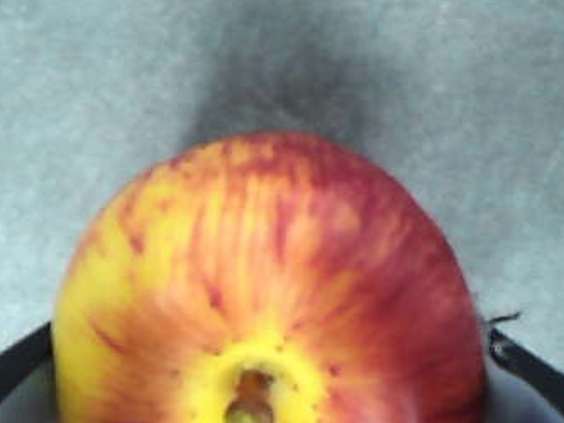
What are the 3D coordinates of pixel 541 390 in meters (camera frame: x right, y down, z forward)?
(0.040, 0.028, 0.121)

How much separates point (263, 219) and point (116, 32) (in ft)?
0.258

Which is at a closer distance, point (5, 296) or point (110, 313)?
point (110, 313)

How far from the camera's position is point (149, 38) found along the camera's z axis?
0.547 ft

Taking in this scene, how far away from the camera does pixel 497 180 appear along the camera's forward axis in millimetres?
166

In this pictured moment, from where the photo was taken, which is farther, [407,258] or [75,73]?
[75,73]

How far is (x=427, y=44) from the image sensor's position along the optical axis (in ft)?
0.535

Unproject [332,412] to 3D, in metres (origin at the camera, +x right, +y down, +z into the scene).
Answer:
(0.007, 0.029, 0.113)

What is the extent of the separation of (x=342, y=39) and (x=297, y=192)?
6.4 centimetres

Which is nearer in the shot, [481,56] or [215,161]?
[215,161]

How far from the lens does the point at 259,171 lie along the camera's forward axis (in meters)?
0.113

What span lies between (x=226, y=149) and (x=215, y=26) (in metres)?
0.057

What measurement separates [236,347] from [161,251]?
0.018 metres

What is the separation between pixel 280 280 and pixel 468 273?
7.5 centimetres

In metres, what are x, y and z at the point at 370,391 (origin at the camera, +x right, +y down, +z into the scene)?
(0.013, 0.026, 0.112)

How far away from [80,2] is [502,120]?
95 mm

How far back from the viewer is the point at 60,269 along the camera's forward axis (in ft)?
0.575

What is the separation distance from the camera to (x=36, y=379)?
119 millimetres

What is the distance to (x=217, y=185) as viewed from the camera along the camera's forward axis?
11.2 cm

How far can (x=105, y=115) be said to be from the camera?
0.170 metres

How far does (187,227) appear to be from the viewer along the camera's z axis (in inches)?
4.33
